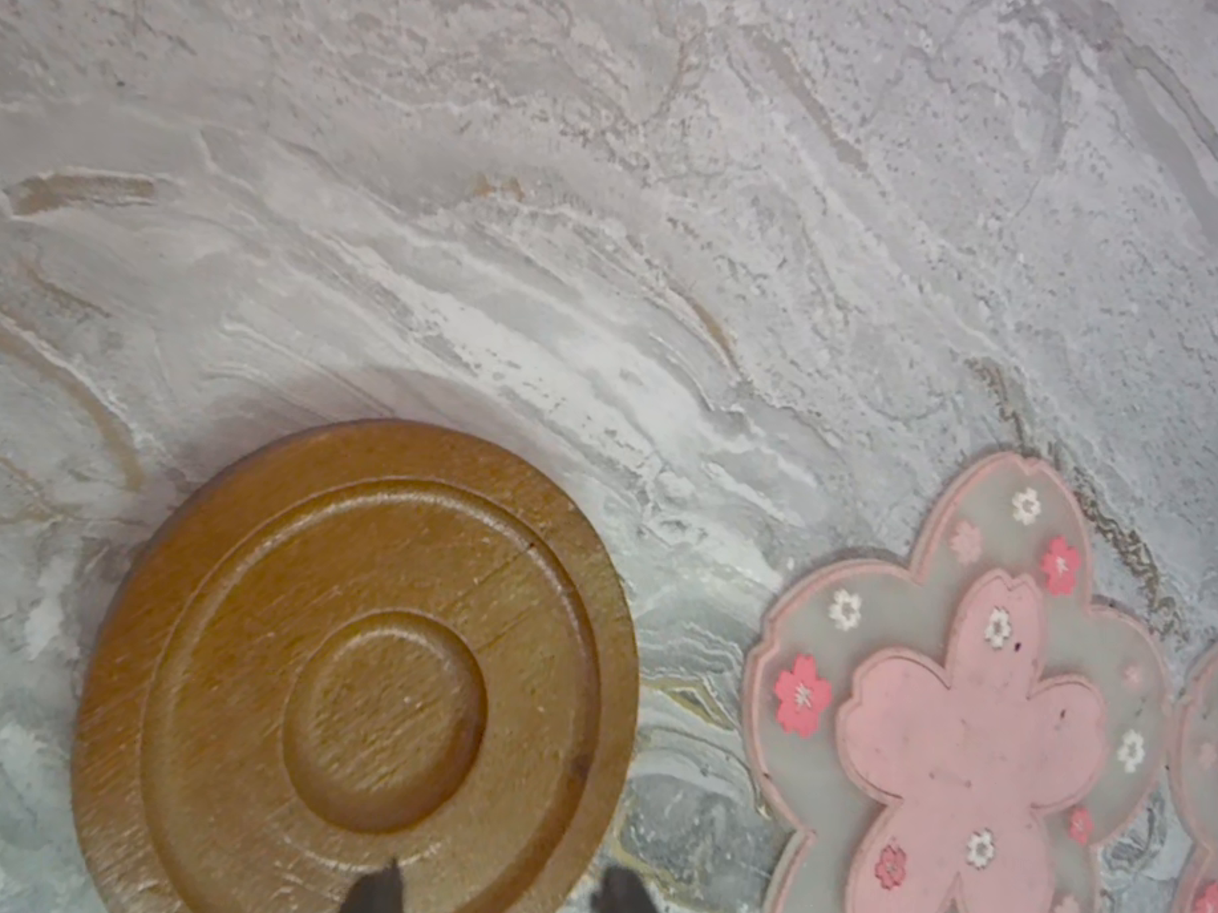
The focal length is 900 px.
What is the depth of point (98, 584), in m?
0.162
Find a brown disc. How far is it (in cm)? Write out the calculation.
Location: (364, 677)
Opposite edges: (78, 742), (636, 695)
Size in pixels = √((636 - 78)² + (742 - 695)²) = 560 px
Real size ≈ 10.8 cm
Distance = focal length · real size / size in pixels = 900 · 10.8 / 560 = 17.4 cm
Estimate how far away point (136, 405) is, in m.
0.163
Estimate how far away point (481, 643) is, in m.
0.181
